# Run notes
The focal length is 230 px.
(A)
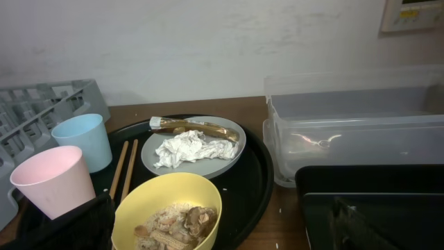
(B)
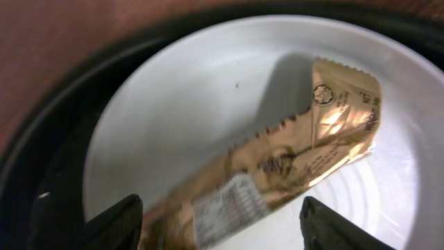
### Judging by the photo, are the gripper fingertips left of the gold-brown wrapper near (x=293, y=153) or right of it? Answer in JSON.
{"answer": "left"}

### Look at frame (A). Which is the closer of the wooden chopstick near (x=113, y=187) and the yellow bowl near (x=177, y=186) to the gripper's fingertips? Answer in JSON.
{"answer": "yellow bowl"}

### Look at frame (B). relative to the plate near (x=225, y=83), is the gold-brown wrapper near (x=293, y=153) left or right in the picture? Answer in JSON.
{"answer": "right"}

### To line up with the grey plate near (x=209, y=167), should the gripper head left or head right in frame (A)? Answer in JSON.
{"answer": "left"}

